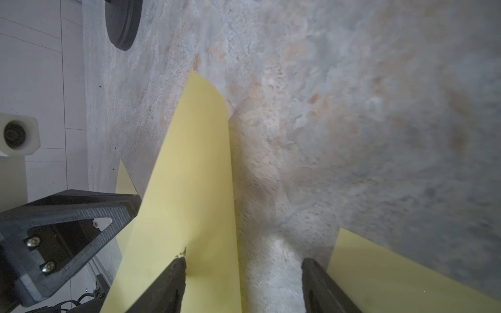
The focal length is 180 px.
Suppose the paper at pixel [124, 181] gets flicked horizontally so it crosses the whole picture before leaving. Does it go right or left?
right
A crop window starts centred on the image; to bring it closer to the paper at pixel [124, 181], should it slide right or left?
left
